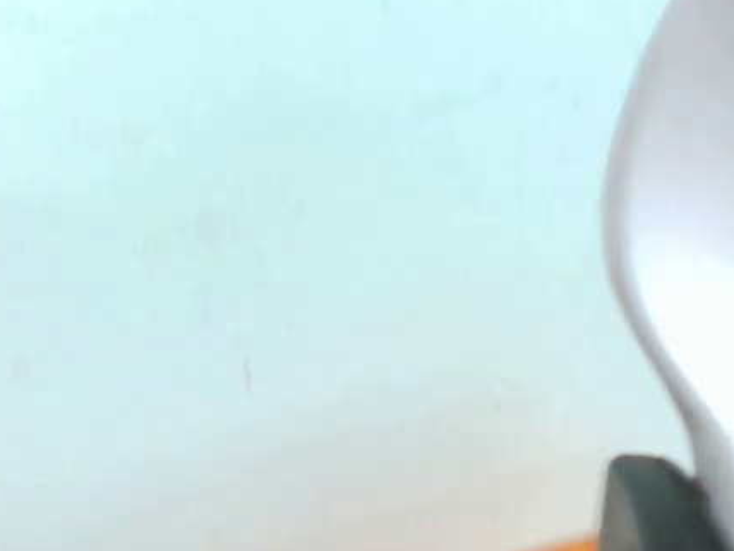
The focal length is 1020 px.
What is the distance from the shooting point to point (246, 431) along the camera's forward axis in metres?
0.27

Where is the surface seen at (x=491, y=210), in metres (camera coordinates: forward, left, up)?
(0.289, -0.035, 0.018)

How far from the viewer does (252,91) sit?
25.6 centimetres

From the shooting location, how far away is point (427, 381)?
28.9 cm

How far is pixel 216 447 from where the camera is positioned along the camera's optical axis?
0.859 feet

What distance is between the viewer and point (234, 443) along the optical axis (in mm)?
264

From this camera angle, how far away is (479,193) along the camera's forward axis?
0.941 feet

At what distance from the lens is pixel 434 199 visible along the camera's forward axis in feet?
0.91

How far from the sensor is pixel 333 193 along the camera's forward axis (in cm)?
26.6

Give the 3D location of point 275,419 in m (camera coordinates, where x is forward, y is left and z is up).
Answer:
(0.269, 0.024, -0.038)

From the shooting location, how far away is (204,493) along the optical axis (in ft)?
0.86
